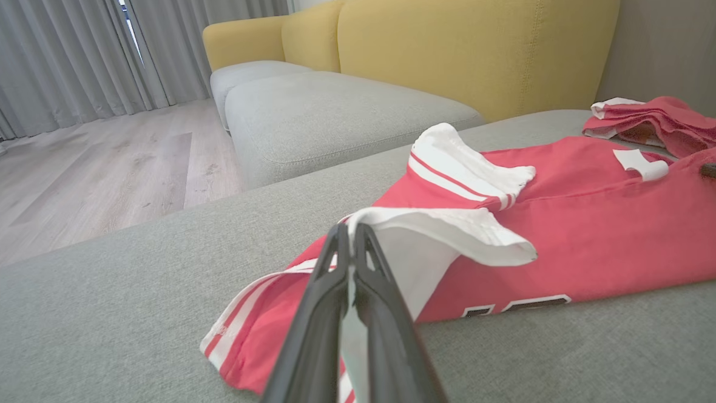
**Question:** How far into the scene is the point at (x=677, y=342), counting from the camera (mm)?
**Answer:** Close to 159 millimeters.

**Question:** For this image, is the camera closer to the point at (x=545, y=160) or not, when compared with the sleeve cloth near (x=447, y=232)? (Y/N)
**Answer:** N

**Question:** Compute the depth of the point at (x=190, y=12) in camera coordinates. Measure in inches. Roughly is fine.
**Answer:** It's 112 inches away.

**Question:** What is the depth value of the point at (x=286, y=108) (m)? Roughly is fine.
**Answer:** Looks like 0.79 meters.

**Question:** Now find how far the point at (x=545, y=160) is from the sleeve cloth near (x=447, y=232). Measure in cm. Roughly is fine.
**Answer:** Straight line: 25 centimeters.

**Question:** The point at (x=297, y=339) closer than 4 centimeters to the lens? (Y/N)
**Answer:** N

